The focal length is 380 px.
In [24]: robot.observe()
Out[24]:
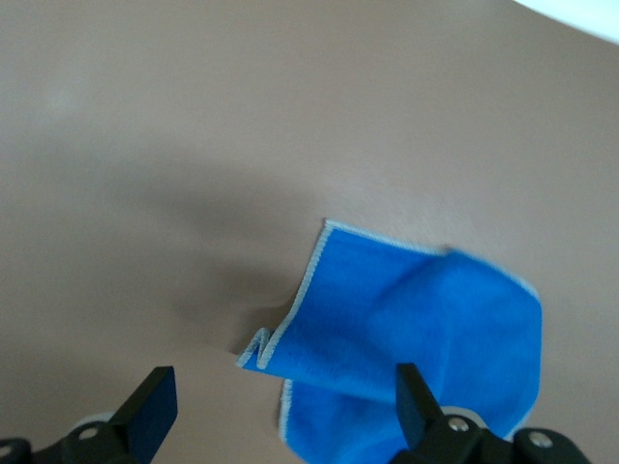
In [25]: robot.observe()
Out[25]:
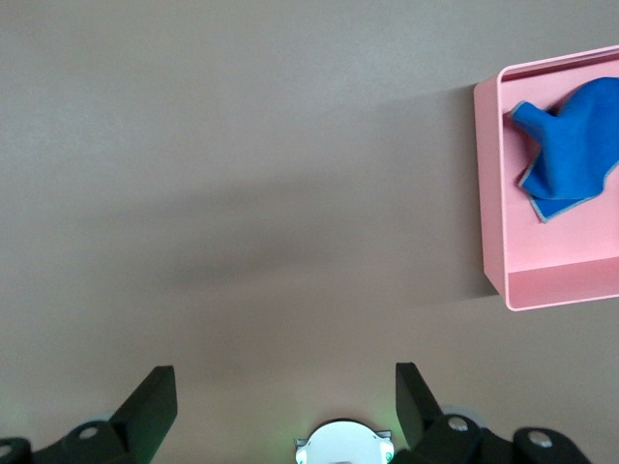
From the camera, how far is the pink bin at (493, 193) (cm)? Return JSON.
{"answer_cm": 50.8}

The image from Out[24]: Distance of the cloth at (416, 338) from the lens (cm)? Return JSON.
{"answer_cm": 27.0}

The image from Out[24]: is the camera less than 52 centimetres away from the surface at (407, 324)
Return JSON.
{"answer": true}

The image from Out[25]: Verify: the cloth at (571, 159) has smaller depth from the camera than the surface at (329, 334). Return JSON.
{"answer": true}

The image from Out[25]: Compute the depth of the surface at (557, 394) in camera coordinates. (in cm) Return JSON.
{"answer_cm": 67.0}

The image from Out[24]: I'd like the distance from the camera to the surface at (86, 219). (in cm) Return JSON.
{"answer_cm": 27.8}

